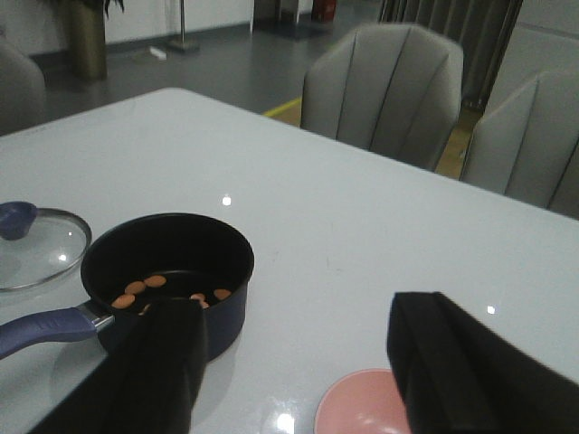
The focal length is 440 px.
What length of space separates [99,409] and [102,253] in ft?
1.425

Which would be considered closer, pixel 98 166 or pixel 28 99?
pixel 98 166

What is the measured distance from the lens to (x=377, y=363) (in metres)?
0.480

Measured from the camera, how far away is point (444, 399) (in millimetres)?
80

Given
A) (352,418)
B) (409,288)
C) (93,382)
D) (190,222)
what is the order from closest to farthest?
(93,382), (352,418), (190,222), (409,288)

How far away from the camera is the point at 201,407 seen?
0.420 metres

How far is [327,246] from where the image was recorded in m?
0.657

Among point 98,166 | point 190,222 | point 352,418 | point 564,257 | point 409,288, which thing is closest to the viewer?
point 352,418

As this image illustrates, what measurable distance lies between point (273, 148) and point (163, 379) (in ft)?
2.795

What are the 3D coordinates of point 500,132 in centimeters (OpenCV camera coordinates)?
(55.2, -19.2, 115.8)

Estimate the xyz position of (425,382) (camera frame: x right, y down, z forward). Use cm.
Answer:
(2.7, 3.4, 8.7)

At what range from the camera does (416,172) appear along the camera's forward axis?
0.895 m

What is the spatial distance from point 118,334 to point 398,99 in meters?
1.161

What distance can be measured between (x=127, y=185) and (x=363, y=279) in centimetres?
41.8

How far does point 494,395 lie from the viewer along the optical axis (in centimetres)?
8.0

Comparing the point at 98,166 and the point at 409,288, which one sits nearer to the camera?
the point at 409,288

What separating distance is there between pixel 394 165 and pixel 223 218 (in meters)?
0.403

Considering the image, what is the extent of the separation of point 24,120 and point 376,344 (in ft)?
3.440

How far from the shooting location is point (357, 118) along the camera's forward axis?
143.9 cm

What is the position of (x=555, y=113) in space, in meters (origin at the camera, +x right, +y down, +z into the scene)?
(0.685, -0.238, 1.148)

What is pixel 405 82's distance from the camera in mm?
1344

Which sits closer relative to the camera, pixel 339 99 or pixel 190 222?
pixel 190 222

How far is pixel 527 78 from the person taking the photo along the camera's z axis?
3.851 feet
